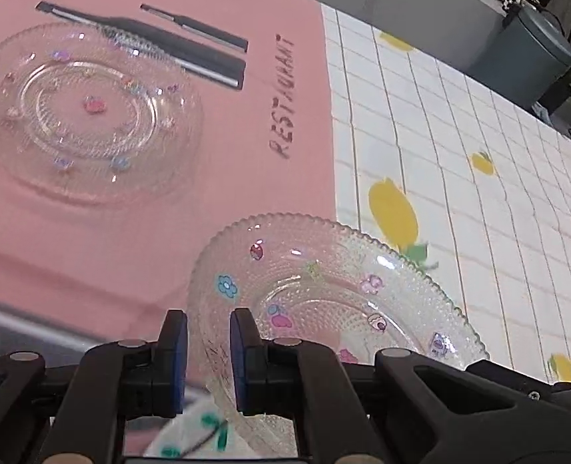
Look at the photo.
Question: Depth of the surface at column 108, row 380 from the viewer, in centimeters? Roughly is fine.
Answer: 8

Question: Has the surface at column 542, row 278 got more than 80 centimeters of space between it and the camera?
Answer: no

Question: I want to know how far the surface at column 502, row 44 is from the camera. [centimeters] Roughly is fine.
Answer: 145

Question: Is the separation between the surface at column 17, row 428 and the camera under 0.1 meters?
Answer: yes

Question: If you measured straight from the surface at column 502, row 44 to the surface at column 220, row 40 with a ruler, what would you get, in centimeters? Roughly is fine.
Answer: 138

